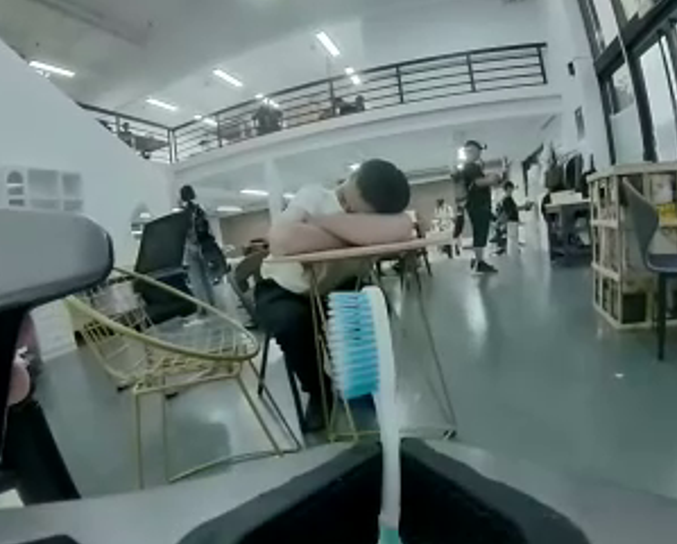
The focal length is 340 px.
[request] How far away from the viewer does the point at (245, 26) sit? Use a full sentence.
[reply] The distance from the camera to the point at (245, 26) comes out to 18.0 feet.
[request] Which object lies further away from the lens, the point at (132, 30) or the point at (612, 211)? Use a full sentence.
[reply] For the point at (132, 30) versus the point at (612, 211), the deeper object is the point at (132, 30).
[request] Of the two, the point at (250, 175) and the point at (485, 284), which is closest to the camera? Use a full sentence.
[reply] Depth-wise, of the point at (250, 175) and the point at (485, 284), the nearer is the point at (485, 284).
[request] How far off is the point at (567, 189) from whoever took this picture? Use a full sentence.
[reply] Seen from the camera, the point at (567, 189) lies at a depth of 12.4 feet.
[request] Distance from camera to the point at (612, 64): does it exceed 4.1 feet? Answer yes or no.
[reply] Yes
